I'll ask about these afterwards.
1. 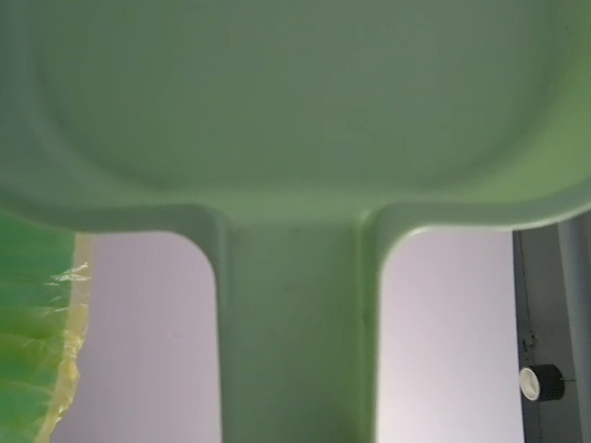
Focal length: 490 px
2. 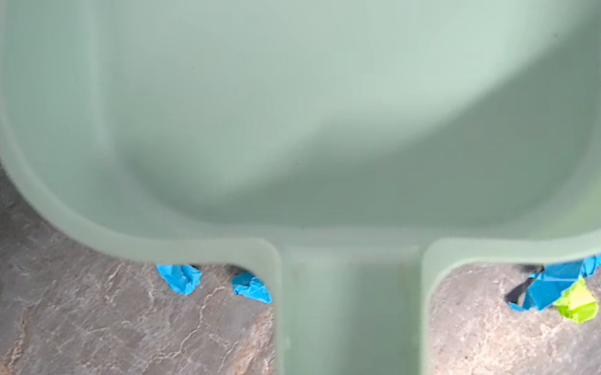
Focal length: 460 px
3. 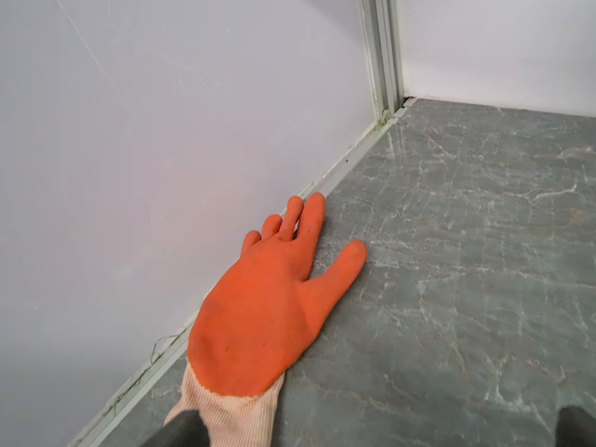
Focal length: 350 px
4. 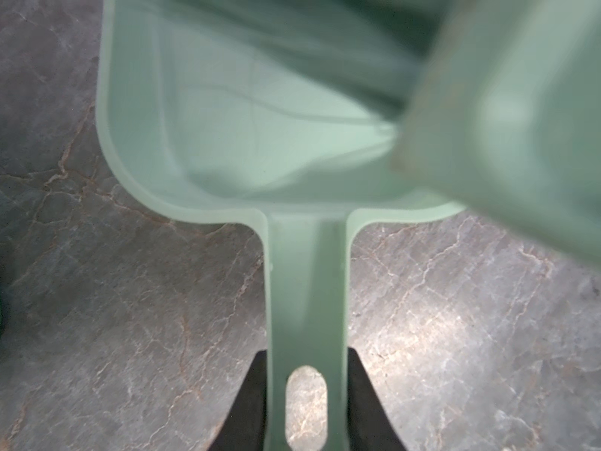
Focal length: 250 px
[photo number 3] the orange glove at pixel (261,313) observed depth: 25.9 cm.
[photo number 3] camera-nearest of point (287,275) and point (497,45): Point (287,275).
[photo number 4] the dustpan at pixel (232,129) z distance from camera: 13.0 cm.
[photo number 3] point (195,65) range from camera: 31.9 cm.
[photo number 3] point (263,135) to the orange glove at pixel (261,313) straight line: 19.1 cm.
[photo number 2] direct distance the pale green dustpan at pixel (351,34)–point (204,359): 16.7 cm.
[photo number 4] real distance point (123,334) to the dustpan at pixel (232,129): 12.4 cm.
